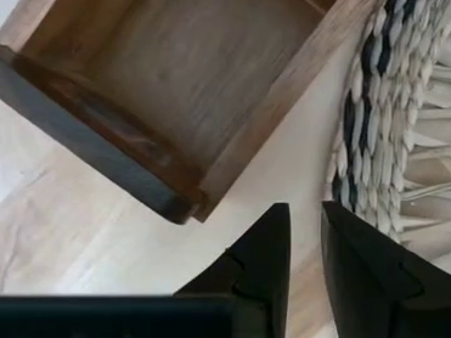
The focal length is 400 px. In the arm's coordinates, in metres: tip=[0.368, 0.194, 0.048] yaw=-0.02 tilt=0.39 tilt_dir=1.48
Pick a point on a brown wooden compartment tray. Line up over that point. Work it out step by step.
Brown wooden compartment tray: at (170, 34)
Where the gripper would land: (294, 205)
Offset right in the image: about -0.046 m
Offset up in the image: about 0.066 m
Image right, in the arm's axes = (cos(yaw), sin(yaw)) = (cos(-0.02), sin(-0.02)) = (1.000, -0.020)
Image up, in the arm's axes = (-sin(yaw), cos(yaw)) = (0.020, 1.000)
Move = offset right * image right + offset up * image up = -0.046 * (1.000, -0.020) + 0.066 * (0.020, 1.000) = (-0.045, 0.067) m
Goal = tip + move = (0.368, 0.194) + (-0.045, 0.067) = (0.323, 0.261) m
Length of the move = sqrt((-0.045)^2 + 0.067^2) = 0.081 m
Lined up before the move (within 0.02 m)? 0.081 >= 0.02, so no
